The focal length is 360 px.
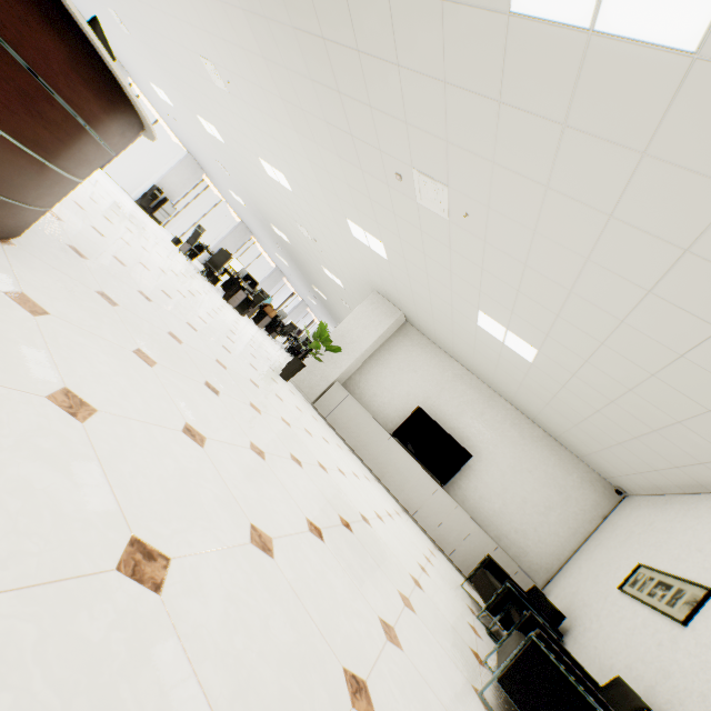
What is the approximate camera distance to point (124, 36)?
8.71 m

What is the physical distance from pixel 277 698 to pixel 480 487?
653cm

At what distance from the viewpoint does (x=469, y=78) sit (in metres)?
2.53

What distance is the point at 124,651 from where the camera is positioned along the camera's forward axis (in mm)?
881

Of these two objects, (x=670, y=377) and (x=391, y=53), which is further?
(x=670, y=377)

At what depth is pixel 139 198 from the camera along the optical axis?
47.0ft

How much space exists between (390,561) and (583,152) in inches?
141

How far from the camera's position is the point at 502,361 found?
19.5ft

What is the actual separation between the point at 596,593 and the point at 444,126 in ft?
18.7

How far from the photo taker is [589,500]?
638 centimetres

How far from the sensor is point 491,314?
16.4 ft

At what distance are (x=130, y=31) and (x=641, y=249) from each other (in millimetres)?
11184

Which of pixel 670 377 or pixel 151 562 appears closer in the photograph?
pixel 151 562

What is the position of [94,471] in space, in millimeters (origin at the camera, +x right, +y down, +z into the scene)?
(-929, 414, 1268)

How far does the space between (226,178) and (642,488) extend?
14.3m

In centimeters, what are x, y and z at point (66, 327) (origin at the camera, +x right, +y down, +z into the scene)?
(-156, -15, 192)

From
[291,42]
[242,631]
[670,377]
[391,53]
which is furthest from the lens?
[291,42]

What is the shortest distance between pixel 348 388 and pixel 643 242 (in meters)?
6.50

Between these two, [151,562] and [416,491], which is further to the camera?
[416,491]

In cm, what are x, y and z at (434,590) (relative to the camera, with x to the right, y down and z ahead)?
(85, 252, 381)

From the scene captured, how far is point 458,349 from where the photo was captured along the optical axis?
7238 millimetres

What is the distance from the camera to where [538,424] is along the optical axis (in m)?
6.97

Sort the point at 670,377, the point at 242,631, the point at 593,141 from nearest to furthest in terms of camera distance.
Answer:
the point at 242,631 → the point at 593,141 → the point at 670,377
